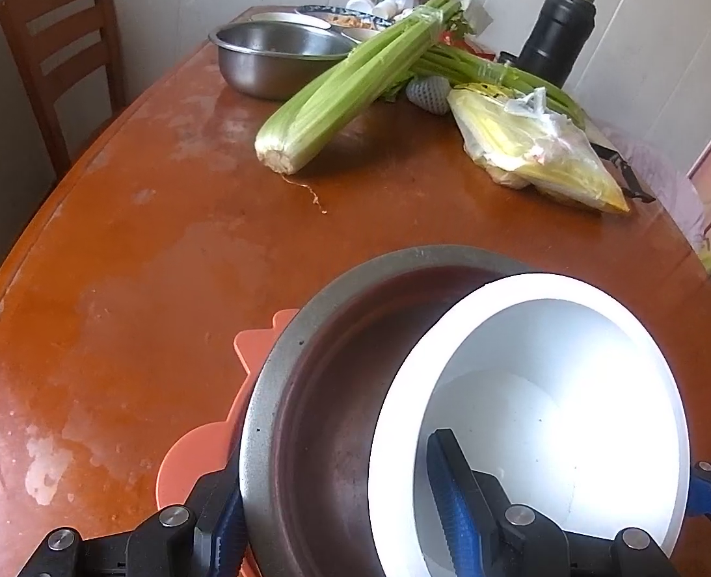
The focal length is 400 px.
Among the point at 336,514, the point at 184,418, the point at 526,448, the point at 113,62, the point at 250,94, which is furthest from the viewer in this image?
the point at 113,62

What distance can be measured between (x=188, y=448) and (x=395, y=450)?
7.9 cm

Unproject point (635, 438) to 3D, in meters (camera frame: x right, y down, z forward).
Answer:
(0.098, 0.049, 0.107)

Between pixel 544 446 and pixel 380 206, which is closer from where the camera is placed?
pixel 544 446

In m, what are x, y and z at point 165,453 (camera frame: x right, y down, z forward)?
(-0.085, 0.071, 0.153)

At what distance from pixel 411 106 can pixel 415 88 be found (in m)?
0.027

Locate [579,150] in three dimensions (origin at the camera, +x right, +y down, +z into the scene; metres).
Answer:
(0.263, -0.171, 0.403)

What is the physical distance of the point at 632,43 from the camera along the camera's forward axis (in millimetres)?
876

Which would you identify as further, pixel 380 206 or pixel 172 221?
pixel 380 206

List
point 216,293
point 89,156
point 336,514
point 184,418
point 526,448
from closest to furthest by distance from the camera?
1. point 336,514
2. point 526,448
3. point 184,418
4. point 216,293
5. point 89,156

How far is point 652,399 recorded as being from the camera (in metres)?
0.103

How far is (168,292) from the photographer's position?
210 millimetres

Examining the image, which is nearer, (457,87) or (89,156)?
(89,156)

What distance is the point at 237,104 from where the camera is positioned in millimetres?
376

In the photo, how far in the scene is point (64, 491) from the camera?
0.126 metres

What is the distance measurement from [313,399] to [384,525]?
0.148 feet

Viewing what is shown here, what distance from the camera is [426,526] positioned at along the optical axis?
4.10 inches

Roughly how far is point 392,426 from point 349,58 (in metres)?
0.342

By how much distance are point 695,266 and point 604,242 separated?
0.274 meters

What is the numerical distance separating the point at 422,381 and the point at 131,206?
0.249 meters

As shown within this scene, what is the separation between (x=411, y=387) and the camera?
0.278ft

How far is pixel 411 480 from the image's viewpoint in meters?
0.075

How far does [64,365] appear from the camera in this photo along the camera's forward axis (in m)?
0.165
